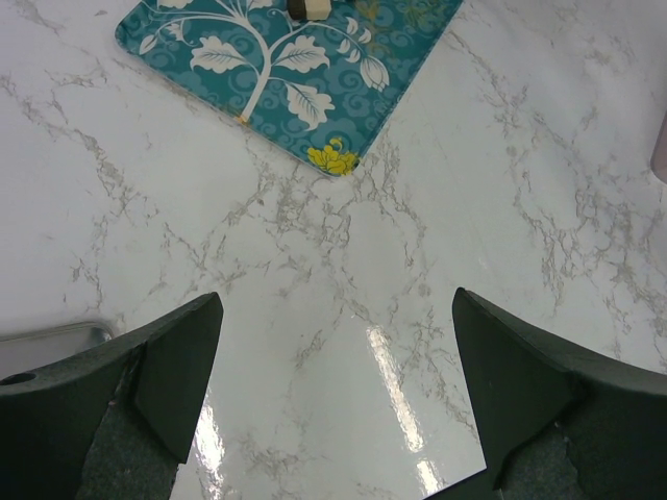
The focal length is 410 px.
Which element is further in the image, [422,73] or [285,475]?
[422,73]

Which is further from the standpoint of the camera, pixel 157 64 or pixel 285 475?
pixel 157 64

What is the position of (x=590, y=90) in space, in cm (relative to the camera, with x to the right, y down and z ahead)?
(30.8, -19.8, 49.4)

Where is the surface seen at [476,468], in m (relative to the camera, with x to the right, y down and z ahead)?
(0.123, 0.194, 0.361)

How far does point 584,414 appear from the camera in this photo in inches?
2.69

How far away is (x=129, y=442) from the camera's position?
0.280 ft

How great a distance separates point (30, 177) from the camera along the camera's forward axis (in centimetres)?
35.0

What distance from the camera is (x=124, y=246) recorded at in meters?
0.351

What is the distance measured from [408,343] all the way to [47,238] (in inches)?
12.85

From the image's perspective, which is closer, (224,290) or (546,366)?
(546,366)

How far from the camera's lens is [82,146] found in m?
0.365

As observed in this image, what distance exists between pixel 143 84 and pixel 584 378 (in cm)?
43.5

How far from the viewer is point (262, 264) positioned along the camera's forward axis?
369 mm

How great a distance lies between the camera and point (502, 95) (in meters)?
0.467

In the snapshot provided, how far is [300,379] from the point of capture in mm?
351

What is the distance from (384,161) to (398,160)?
0.052 feet

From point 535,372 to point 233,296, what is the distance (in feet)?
0.996
